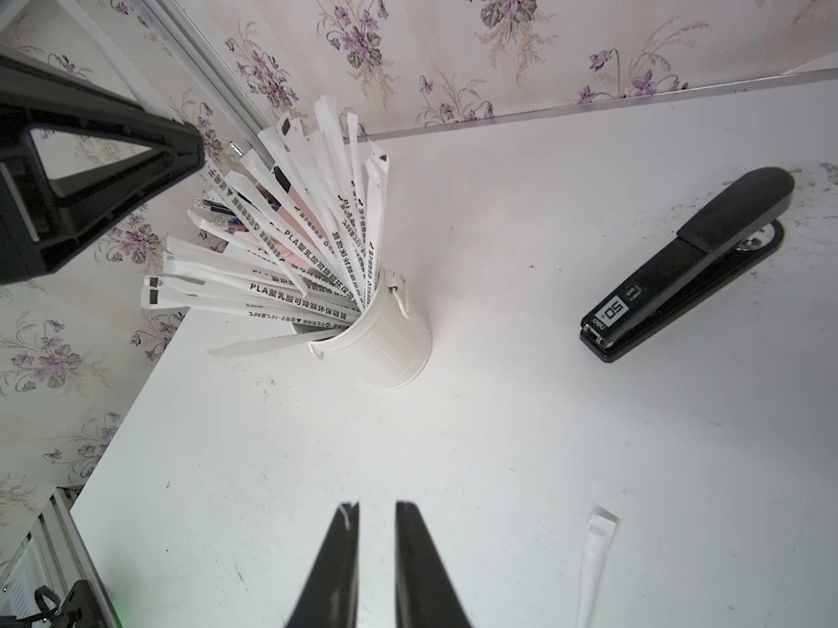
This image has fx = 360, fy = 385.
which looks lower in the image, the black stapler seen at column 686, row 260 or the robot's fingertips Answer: The robot's fingertips.
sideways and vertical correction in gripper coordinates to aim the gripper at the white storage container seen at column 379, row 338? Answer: Right: 0.7 centimeters, down: 5.7 centimeters.
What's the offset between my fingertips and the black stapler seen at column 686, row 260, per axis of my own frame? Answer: Right: 21.6 centimeters, up: 1.1 centimeters, forward: 17.7 centimeters.
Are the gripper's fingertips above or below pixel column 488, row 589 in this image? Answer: Above.
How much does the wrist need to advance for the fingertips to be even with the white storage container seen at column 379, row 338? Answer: About 19.4 centimeters.
